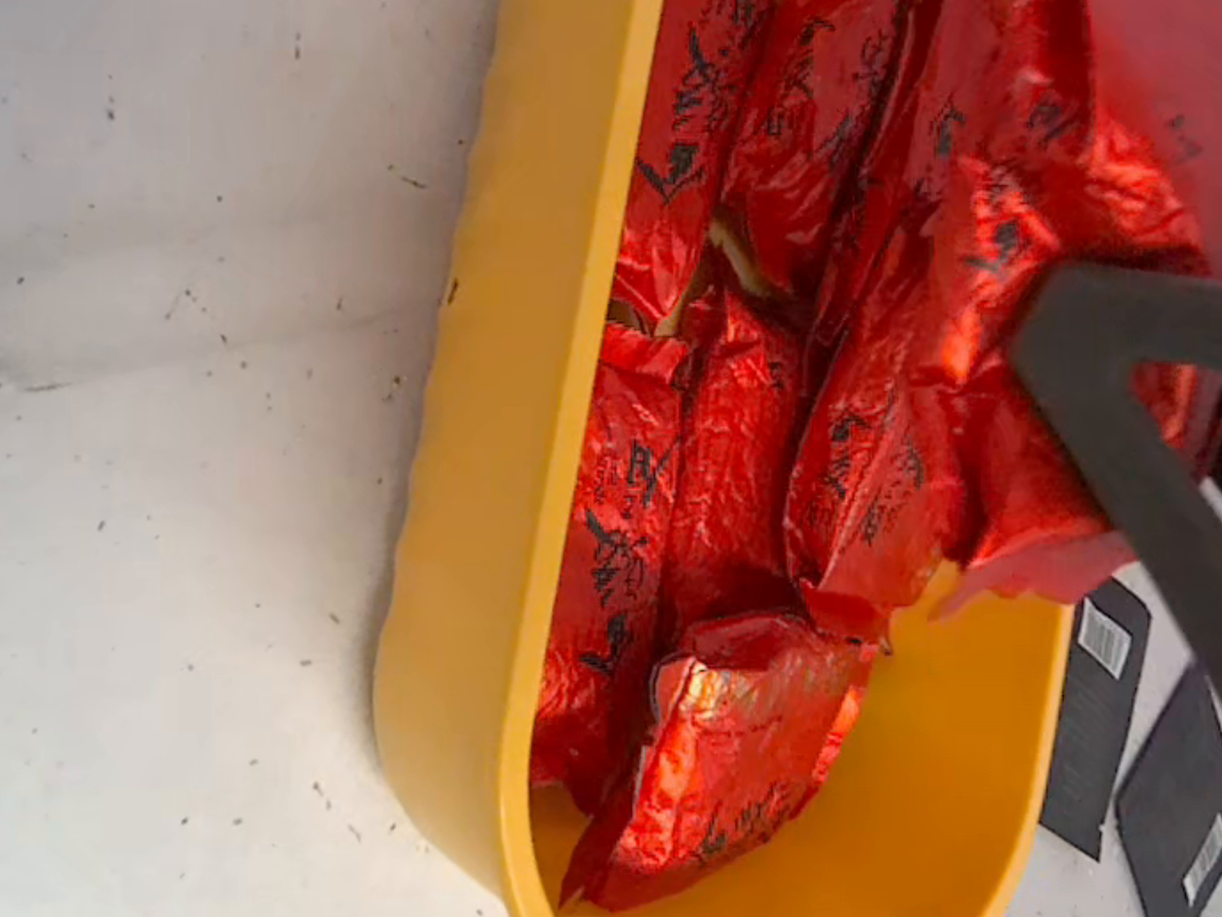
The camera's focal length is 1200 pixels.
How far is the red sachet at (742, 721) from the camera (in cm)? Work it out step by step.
Physical span ~ 6.2 cm
Edges: (665, 896), (790, 615)
Span in pixels = sqrt((790 - 665)**2 + (896 - 615)**2) = 308 px
Depth = focal length * physical span / span in pixels = 1200 * 6.2 / 308 = 24.2 cm
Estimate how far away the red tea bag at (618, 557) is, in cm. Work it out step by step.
Physical span ~ 9.5 cm
Edges: (575, 796), (658, 340)
Span in pixels = sqrt((658 - 575)**2 + (796 - 340)**2) = 463 px
Depth = focal length * physical span / span in pixels = 1200 * 9.5 / 463 = 24.6 cm
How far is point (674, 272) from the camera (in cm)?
26.6
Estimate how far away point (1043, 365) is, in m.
0.17
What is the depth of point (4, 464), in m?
0.20
